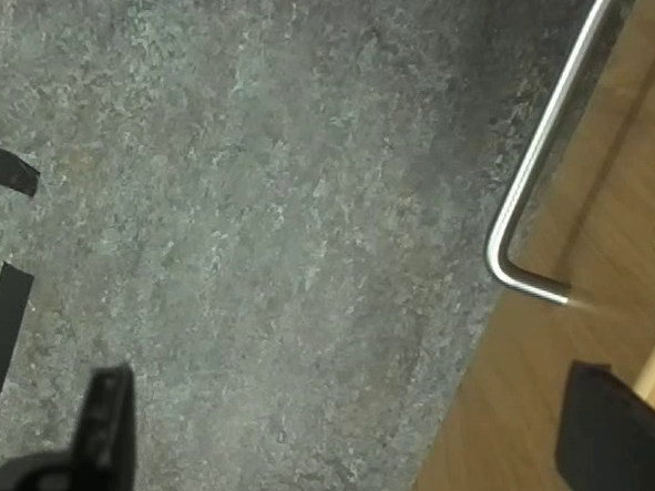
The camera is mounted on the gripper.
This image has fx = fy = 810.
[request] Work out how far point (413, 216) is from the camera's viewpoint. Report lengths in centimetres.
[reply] 104.4 centimeters
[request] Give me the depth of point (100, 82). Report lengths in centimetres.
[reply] 101.9 centimeters
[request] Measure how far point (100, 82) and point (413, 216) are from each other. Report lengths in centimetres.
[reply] 43.0 centimeters
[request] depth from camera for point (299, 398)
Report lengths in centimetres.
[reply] 111.5 centimeters
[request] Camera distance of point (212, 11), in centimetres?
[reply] 99.2 centimeters
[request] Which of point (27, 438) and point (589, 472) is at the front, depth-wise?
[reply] point (589, 472)
